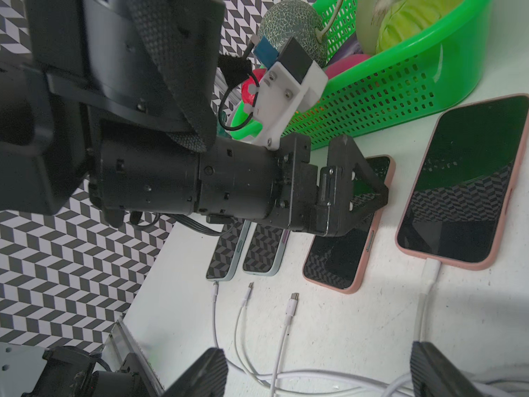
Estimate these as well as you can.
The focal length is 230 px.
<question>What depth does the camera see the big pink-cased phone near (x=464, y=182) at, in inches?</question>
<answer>Maybe 7.5 inches.</answer>
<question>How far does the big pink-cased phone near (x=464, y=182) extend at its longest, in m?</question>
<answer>About 0.147 meters.</answer>
